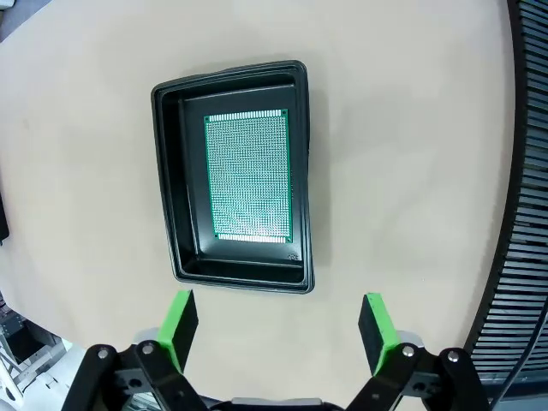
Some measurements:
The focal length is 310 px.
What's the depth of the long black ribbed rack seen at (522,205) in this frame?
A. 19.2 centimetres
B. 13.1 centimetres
A. 19.2 centimetres
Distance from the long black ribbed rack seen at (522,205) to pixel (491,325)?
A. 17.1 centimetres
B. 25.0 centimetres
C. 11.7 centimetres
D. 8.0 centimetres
C. 11.7 centimetres
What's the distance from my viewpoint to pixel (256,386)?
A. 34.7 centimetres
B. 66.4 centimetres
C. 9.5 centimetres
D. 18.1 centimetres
A. 34.7 centimetres
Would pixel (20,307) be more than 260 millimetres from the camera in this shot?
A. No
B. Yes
B. Yes
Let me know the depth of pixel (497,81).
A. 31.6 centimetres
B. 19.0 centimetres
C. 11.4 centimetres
B. 19.0 centimetres
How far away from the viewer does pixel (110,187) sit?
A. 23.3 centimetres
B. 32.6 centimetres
B. 32.6 centimetres
